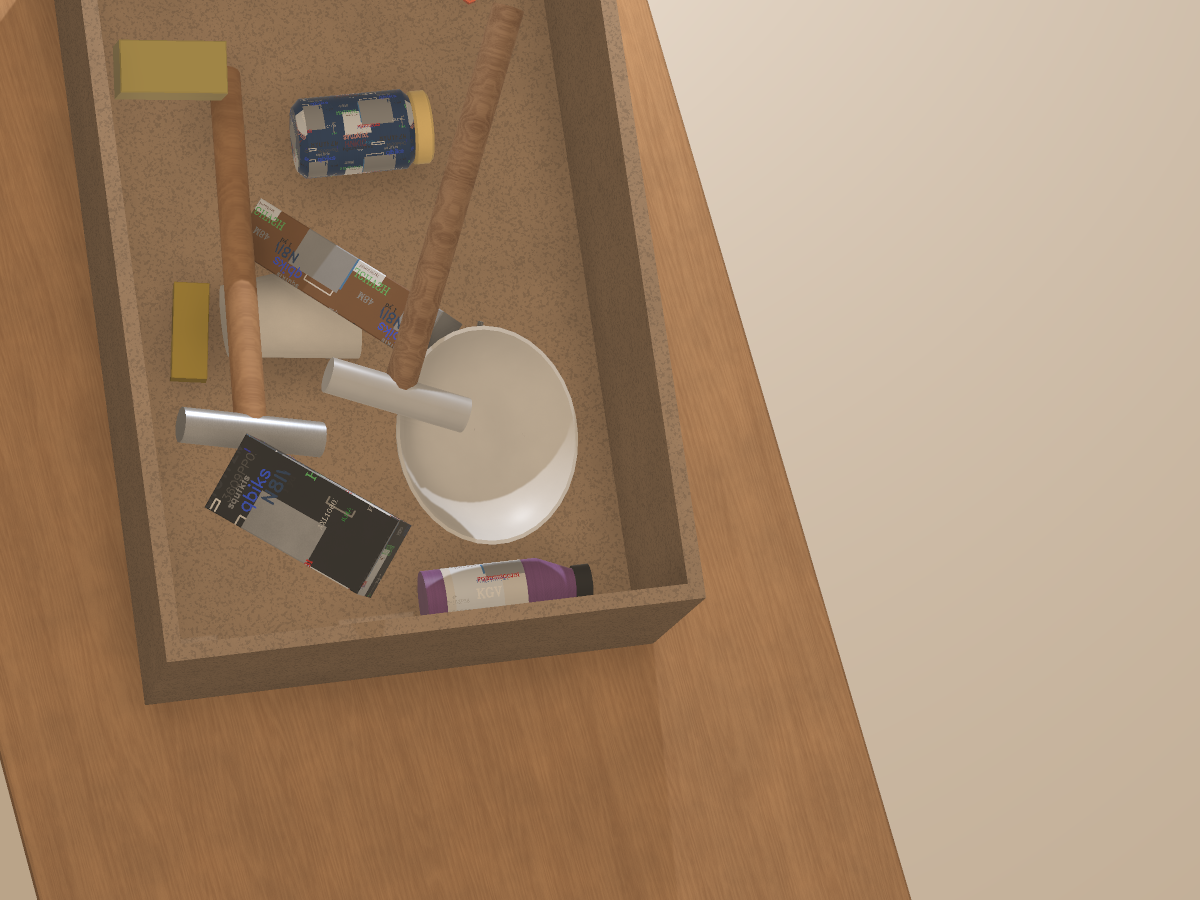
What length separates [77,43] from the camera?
11.533ft

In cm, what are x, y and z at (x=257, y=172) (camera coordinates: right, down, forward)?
(-26.9, -21.8, 367.0)

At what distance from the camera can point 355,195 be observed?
3.68m

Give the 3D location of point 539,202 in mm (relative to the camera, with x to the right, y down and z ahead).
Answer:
(-48, -196, 3703)

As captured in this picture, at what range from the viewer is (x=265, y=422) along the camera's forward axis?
3485 mm

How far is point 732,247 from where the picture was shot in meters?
4.38

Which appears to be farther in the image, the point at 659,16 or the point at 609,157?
the point at 659,16

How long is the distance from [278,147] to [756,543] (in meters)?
0.49

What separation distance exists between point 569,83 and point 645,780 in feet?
1.80

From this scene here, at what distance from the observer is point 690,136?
4398mm

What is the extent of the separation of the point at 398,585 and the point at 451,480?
11.9 centimetres

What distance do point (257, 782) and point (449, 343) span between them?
1.214 feet

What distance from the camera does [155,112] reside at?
3.67 metres

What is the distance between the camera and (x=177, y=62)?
359.5 cm

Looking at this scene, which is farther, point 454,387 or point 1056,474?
point 1056,474

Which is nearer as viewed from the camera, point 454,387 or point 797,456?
point 454,387

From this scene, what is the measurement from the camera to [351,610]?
3.61 meters
